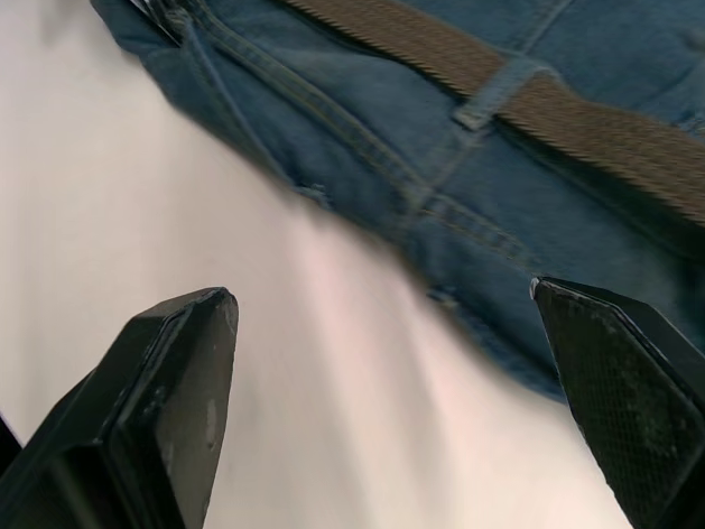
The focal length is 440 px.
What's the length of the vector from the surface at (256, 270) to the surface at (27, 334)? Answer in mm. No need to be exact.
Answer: 127 mm
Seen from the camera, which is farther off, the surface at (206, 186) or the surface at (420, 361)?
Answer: The surface at (206, 186)
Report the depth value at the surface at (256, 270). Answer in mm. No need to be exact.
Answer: 222 mm
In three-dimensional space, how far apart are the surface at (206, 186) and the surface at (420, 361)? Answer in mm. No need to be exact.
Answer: 144 mm
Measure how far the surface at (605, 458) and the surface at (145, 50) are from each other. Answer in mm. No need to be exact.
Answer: 292 mm
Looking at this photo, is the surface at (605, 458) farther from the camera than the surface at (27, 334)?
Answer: No
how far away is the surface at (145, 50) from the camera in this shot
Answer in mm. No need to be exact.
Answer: 255 mm
